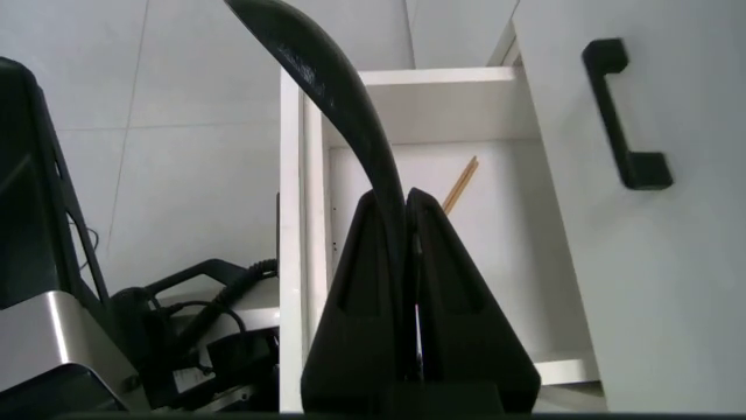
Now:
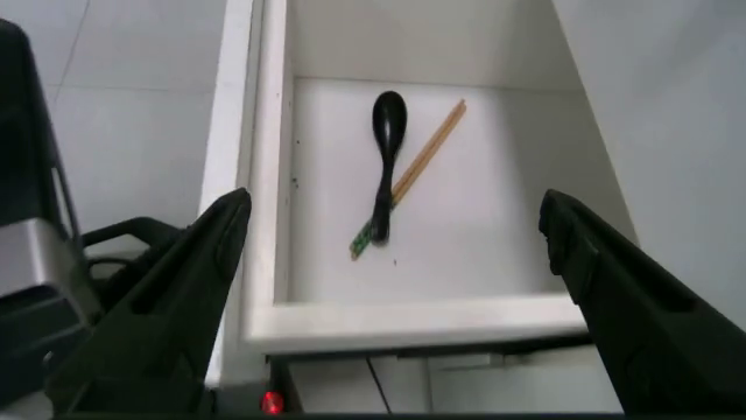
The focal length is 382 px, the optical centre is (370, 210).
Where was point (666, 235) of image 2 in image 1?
[620, 336]
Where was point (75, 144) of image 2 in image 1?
[148, 181]
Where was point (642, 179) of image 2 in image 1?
[606, 289]
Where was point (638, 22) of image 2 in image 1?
[602, 170]
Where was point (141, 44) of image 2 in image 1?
[191, 84]
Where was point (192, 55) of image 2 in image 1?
[236, 90]
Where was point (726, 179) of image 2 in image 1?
[651, 314]
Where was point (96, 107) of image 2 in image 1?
[160, 147]
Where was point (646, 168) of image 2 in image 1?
[608, 282]
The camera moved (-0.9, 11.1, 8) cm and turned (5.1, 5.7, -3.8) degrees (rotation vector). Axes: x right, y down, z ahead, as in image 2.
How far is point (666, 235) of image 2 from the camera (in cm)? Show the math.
In image 1: (620, 336)
Lens distortion: small
Corrected for the turn = (620, 336) rotated by (-5.1, -5.7, 3.8) degrees = (567, 381)
Disparity in y = 381 − 235 = 146 px
Pixels from centre = 381 − 210 = 171 px
Depth = (focal length × move down − pixels from centre × move ahead) ÷ disparity = (382 × 11.1 − 171 × 8) ÷ 146 = (4240.2 − 1368) ÷ 146 = 2872.2 ÷ 146 = 19.7 cm
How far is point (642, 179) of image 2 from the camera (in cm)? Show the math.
In image 1: (606, 289)
Lens distortion: small
Corrected for the turn = (606, 289) rotated by (-5.1, -5.7, 3.8) degrees = (555, 334)
Disparity in y = 334 − 179 = 155 px
Pixels from centre = 334 − 210 = 124 px
Depth = (focal length × move down − pixels from centre × move ahead) ÷ disparity = (382 × 11.1 − 124 × 8) ÷ 155 = (4240.2 − 992) ÷ 155 = 3248.2 ÷ 155 = 21.0 cm
